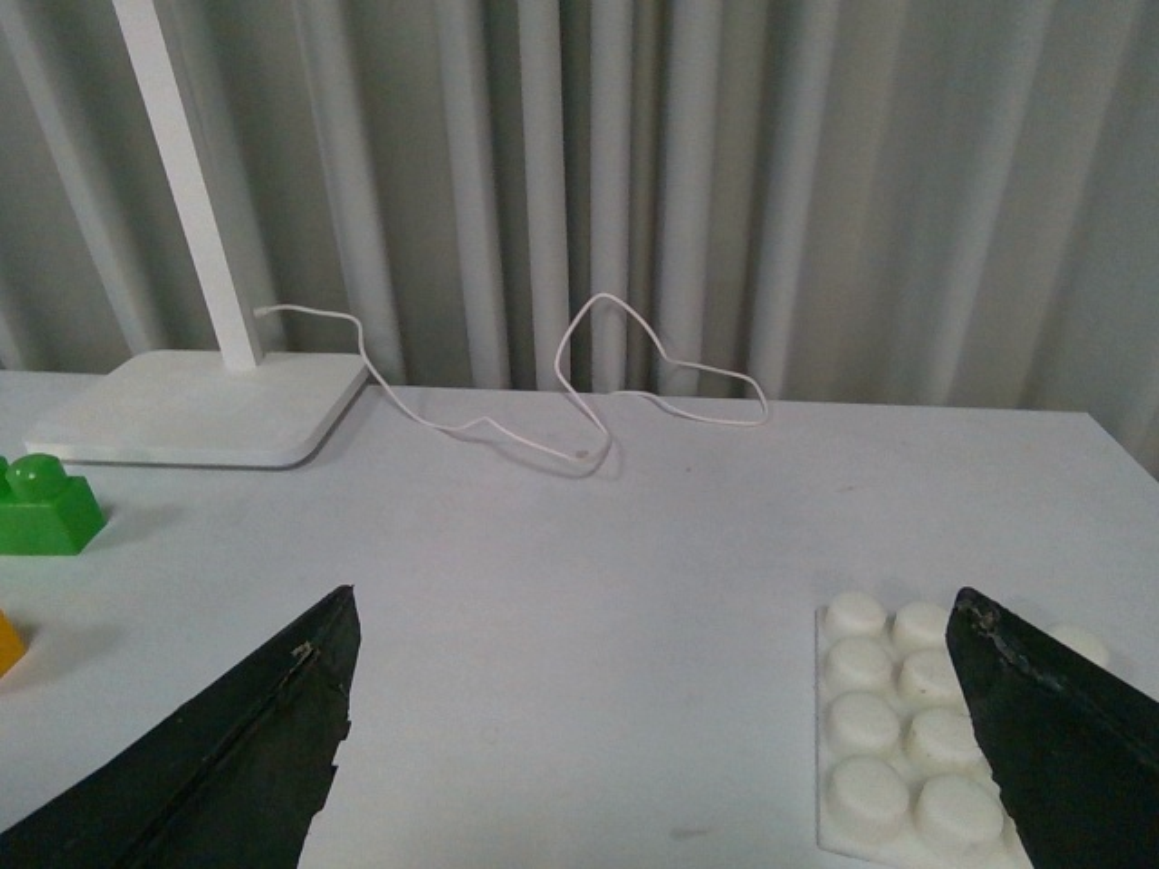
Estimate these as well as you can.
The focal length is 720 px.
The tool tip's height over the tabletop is twenty centimetres.
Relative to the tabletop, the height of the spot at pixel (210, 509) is zero centimetres.
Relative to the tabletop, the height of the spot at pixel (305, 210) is thirteen centimetres.
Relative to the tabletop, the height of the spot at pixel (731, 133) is nineteen centimetres.
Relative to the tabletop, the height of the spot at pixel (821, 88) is twenty-two centimetres.
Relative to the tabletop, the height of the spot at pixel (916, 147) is eighteen centimetres.
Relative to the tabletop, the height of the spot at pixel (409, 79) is twenty-three centimetres.
